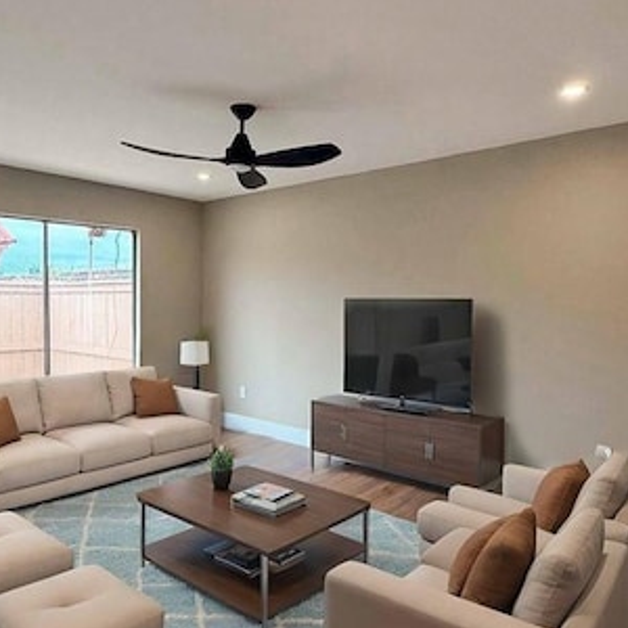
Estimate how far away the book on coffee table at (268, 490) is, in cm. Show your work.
Edge pixels: (242, 489), (291, 494)
Physical span: about 27.2 cm
Span in the image = sqrt((291 - 242)^2 + (494 - 489)^2) = 49 px
Focal length: about 570 px
Depth = focal length * physical span / span in the image = 570 * 27.2 / 49 = 316.4 cm
